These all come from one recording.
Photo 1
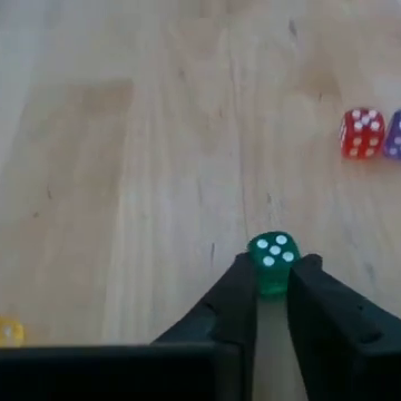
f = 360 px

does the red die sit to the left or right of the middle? right
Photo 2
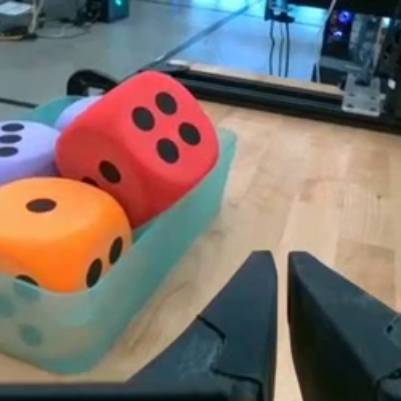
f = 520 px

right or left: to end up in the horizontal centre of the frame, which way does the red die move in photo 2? right
